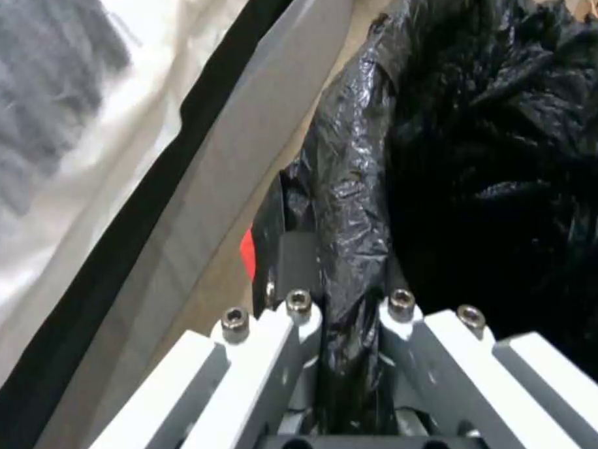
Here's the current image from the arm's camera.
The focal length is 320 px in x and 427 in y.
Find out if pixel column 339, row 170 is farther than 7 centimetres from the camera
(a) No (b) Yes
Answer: b
